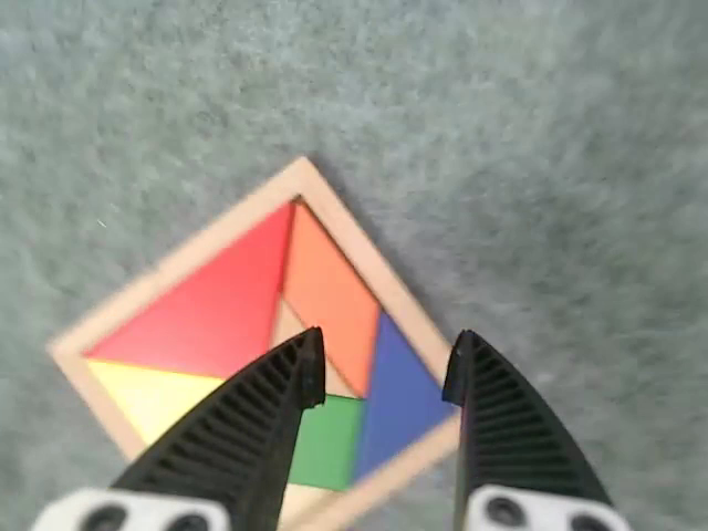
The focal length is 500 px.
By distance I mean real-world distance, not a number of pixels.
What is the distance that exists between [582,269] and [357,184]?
0.09 m

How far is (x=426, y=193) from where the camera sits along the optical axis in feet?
0.62

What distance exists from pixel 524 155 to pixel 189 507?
0.530 feet

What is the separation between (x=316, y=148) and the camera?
0.19 meters

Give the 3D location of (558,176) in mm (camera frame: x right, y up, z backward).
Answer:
(77, 31, -186)

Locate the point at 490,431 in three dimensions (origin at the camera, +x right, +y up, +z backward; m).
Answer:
(0.026, -0.031, -0.092)

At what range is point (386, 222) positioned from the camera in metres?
0.19

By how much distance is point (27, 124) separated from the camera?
20.1 cm

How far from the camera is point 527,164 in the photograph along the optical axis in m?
0.19

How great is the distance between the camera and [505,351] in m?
0.19

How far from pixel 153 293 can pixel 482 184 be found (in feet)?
0.44

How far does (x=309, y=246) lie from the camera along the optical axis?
193 millimetres

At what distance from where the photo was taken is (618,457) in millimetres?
189

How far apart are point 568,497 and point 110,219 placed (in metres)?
0.18

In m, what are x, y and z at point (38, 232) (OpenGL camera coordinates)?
(-0.123, 0.011, -0.200)

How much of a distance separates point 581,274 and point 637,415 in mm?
57

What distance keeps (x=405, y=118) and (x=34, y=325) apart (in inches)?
6.68

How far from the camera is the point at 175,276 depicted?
196 mm
